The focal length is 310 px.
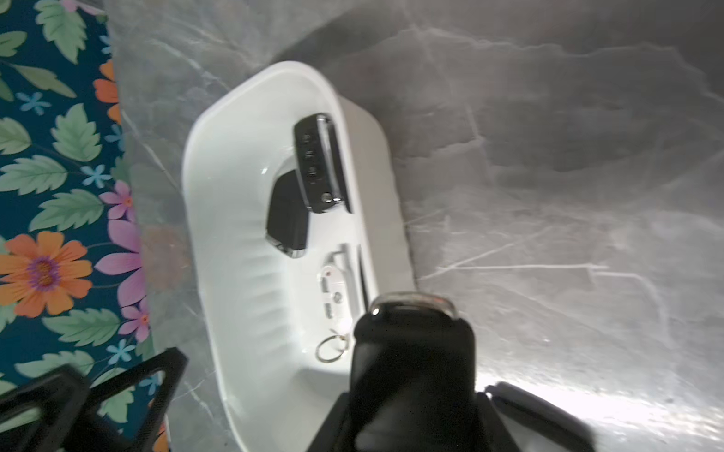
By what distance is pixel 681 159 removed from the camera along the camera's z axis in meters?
0.129

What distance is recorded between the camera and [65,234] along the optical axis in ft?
1.592

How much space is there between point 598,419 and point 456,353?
0.504 ft

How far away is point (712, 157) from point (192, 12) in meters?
0.427

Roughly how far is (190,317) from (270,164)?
0.222m

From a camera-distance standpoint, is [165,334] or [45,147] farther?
[45,147]

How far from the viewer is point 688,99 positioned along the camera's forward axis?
127mm

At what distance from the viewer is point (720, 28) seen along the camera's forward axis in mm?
119

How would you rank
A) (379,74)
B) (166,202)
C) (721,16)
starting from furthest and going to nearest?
(166,202), (379,74), (721,16)

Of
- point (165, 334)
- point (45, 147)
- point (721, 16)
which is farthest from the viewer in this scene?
point (45, 147)

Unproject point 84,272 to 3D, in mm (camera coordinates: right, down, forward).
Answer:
(-391, 63, 497)

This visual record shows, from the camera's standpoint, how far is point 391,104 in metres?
0.216

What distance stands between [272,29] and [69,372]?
254 mm

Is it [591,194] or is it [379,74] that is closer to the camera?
[591,194]

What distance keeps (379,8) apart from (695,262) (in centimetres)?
23.0

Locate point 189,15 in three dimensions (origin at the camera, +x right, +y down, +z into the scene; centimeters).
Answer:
(-17.2, -19.9, 34.4)

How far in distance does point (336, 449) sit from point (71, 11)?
0.666 meters

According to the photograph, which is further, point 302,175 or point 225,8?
point 225,8

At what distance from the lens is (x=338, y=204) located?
0.230 meters

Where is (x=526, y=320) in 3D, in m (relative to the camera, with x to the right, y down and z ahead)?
(0.099, 0.052, 0.173)

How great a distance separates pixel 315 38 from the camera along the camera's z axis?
0.250 metres

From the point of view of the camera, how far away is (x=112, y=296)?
1.705ft

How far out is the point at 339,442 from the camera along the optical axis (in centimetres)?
7.7
